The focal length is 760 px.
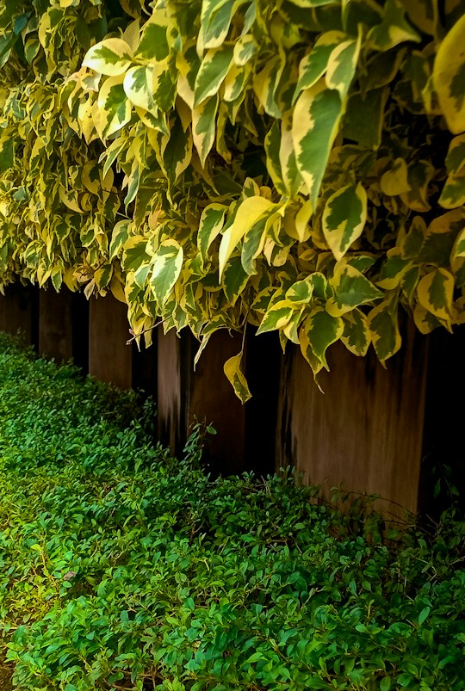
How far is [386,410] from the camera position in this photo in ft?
9.58

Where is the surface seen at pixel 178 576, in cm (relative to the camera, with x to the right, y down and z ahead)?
(-17, 71, 229)

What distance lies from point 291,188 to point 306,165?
0.04 meters

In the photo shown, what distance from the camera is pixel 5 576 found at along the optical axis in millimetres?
2660

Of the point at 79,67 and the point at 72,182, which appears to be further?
the point at 72,182

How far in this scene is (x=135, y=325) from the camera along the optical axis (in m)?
2.21

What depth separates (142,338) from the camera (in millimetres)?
6349

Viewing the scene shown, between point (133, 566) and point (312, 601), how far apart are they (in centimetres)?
68

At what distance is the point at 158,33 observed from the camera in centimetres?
134

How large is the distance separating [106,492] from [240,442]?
1063mm

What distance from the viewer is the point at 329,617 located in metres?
1.84

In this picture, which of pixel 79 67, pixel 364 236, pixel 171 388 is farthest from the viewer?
pixel 171 388

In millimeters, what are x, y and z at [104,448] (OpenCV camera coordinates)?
(-680, 557, 4075)

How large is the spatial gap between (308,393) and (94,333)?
3.65m

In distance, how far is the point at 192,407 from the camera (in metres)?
4.13

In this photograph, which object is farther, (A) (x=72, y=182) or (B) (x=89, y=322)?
(B) (x=89, y=322)

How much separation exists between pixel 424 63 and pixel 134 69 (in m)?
0.55

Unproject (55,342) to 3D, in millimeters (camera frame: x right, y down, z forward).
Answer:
(-1945, -13, 8637)

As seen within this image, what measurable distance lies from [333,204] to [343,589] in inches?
56.6

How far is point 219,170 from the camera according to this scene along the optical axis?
1.81 m

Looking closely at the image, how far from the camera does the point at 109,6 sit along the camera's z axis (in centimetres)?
221

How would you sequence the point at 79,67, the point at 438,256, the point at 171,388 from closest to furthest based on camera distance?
1. the point at 438,256
2. the point at 79,67
3. the point at 171,388

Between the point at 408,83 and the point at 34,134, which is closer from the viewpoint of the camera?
the point at 408,83
